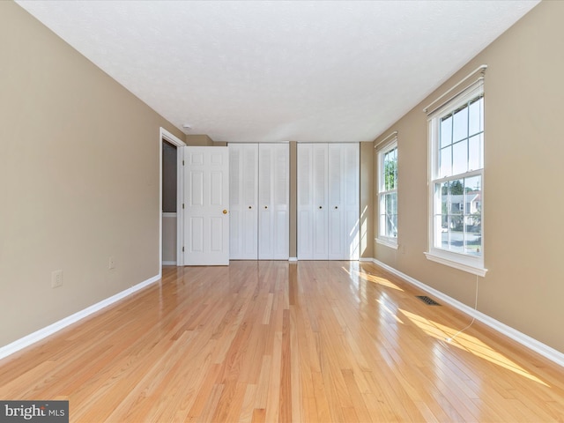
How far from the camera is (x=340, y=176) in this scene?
5.57 metres

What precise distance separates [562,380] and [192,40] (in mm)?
3314

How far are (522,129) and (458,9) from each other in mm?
960

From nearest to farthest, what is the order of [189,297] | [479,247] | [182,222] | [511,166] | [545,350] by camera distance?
1. [545,350]
2. [511,166]
3. [479,247]
4. [189,297]
5. [182,222]

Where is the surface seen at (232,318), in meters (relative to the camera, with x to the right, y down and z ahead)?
(-0.44, 0.94, 2.47)

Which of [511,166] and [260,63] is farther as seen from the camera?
[260,63]

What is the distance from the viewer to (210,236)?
16.2 ft

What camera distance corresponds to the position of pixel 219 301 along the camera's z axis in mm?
2959

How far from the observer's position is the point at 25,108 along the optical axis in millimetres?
1961

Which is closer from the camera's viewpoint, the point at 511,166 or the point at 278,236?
the point at 511,166

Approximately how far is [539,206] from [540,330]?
823 millimetres

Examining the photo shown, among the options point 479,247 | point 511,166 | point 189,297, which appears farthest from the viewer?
point 189,297

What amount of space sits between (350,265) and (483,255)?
2733mm

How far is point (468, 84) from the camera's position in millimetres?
2619

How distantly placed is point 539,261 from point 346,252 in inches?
147

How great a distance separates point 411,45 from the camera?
7.72 ft

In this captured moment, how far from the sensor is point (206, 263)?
4941 mm

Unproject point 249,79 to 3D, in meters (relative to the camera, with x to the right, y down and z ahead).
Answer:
(-0.34, -1.38, 2.94)

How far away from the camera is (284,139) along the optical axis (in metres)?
5.41

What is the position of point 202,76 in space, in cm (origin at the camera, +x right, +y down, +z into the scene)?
(-82, -138, 288)

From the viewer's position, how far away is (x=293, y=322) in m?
2.36

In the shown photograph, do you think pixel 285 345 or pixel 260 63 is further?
pixel 260 63

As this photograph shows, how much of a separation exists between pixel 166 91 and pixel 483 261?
366cm
